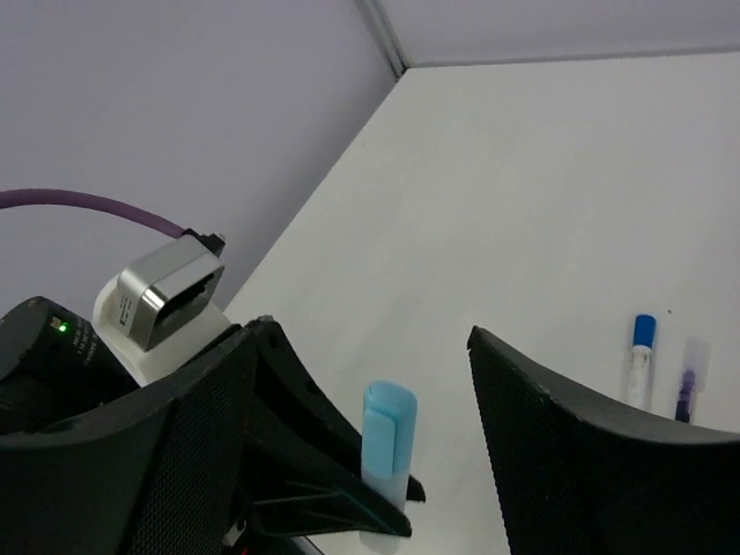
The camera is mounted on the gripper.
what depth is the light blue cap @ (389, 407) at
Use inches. Approximately 7.4 in.
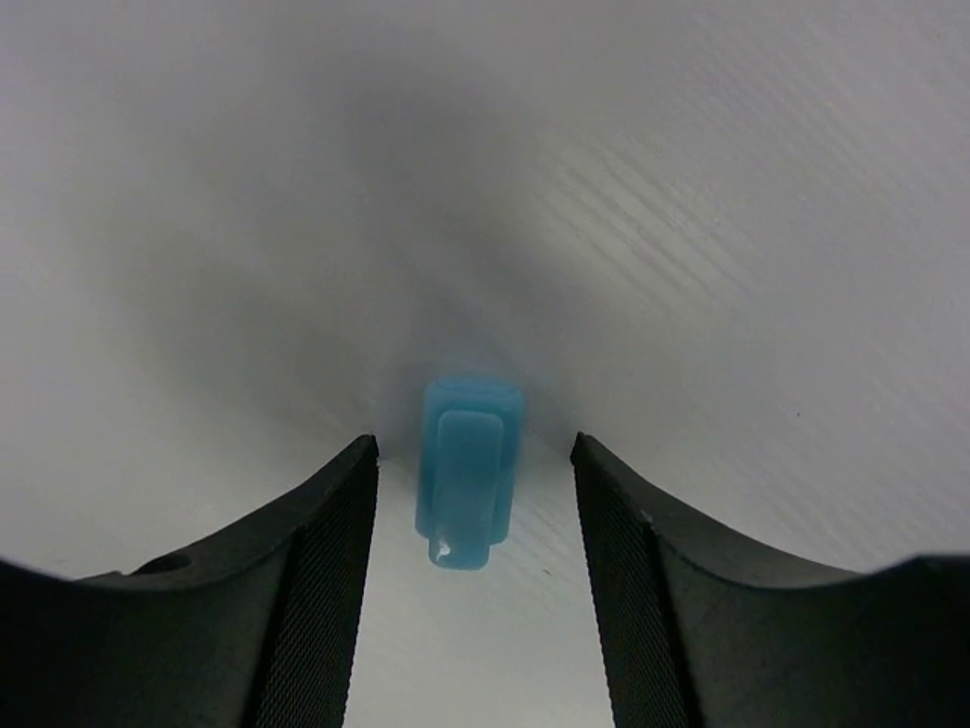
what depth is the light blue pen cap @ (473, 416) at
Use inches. Approximately 5.2 in.
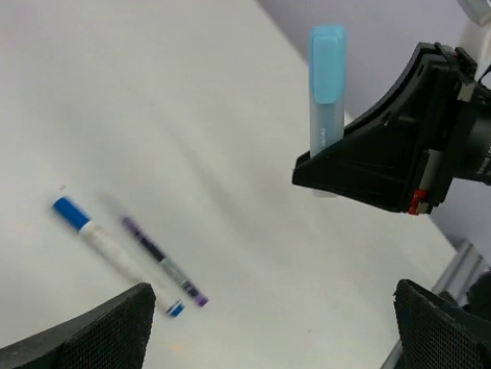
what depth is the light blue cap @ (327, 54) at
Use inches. Approximately 10.1 in.
